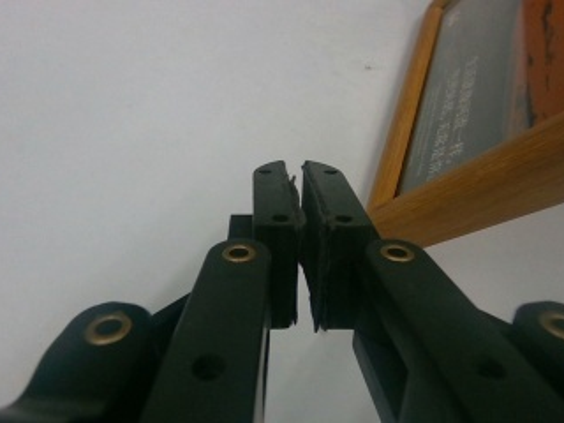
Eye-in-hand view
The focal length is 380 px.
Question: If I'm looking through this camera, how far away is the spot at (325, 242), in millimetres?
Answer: Around 83 mm

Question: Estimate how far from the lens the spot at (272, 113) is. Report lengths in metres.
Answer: Around 0.21 m

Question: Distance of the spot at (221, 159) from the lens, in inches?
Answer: Around 7 in

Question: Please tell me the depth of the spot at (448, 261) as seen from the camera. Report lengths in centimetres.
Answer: Around 17 cm

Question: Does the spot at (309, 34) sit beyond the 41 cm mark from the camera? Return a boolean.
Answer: False

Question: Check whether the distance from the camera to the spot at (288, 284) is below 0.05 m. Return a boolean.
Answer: False

